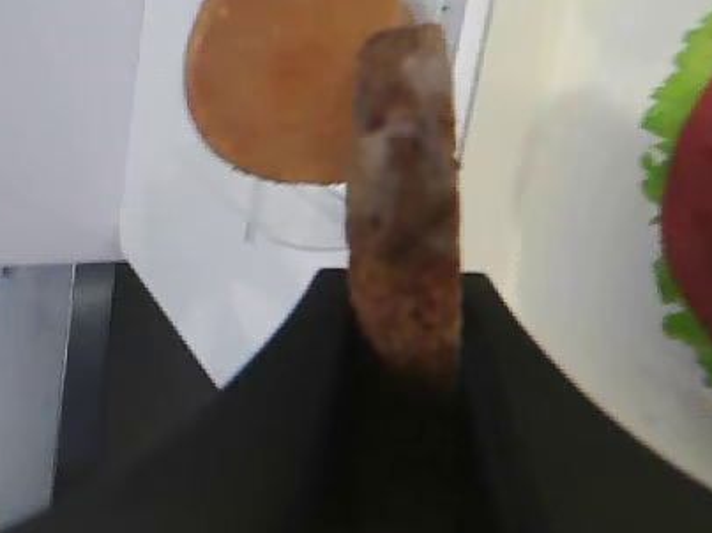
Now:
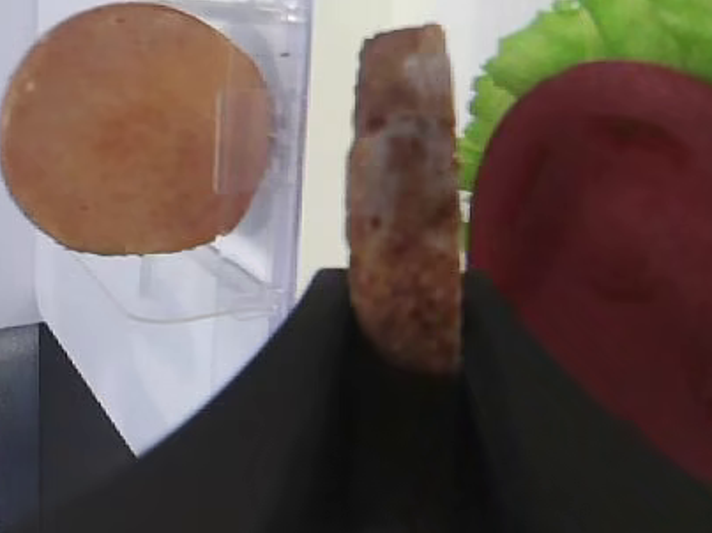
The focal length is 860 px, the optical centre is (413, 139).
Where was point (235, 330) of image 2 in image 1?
hidden
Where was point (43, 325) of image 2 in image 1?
[123, 264]
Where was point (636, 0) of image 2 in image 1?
out of view
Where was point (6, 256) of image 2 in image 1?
[97, 190]
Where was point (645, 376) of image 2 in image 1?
out of view
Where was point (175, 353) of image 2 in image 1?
[279, 290]
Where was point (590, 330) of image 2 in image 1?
out of view
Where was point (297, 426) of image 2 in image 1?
on the gripper
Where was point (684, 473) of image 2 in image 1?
on the gripper
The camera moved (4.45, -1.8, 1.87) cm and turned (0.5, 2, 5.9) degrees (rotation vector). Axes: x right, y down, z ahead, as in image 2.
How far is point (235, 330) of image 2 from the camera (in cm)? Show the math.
Same point in image 1: hidden, so can't triangulate
Estimated depth: about 38.9 cm
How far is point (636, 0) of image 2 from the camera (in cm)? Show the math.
Same point in image 1: out of view, so can't triangulate
Estimated depth: about 16.3 cm
